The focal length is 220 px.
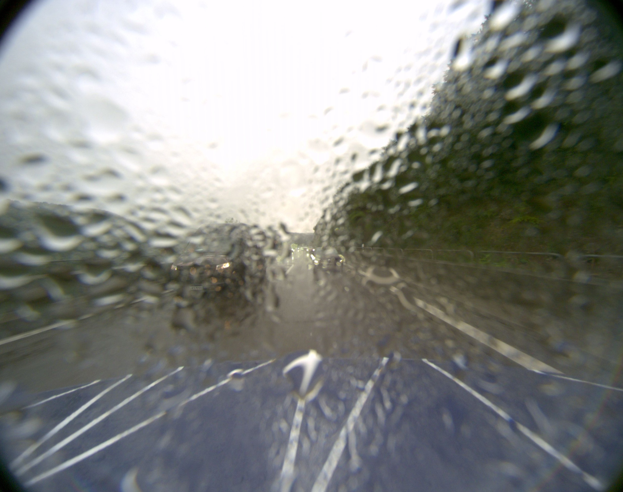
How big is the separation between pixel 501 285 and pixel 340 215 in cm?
6111

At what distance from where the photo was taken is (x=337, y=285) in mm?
8799

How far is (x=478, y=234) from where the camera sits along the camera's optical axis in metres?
22.0

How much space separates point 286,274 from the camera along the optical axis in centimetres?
1270

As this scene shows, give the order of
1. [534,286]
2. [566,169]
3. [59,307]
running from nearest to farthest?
1. [534,286]
2. [59,307]
3. [566,169]

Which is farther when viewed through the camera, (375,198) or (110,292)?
(375,198)

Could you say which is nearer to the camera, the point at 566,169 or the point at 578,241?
the point at 578,241

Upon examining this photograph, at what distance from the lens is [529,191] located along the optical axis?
851 inches

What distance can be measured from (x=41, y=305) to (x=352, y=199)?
48.8m

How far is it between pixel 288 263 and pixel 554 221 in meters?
21.5

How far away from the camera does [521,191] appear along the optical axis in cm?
2209

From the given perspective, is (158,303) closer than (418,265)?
Yes

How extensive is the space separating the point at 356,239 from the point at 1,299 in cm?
3736

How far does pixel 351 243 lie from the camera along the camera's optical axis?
4051 cm

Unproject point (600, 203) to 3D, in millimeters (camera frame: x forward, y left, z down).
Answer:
(14544, -19111, -2996)

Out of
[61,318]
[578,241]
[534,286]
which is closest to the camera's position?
[534,286]

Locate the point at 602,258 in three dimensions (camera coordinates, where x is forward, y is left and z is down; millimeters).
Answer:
(12315, -16331, 555)

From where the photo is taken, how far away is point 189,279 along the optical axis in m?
6.50

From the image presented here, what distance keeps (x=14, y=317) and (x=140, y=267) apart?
4.27 meters

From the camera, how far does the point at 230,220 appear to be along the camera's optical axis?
50125 millimetres

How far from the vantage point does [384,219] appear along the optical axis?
3687cm

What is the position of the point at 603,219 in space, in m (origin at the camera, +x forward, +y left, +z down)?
(14.41, -19.14, -1.91)

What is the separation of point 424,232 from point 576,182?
12758mm
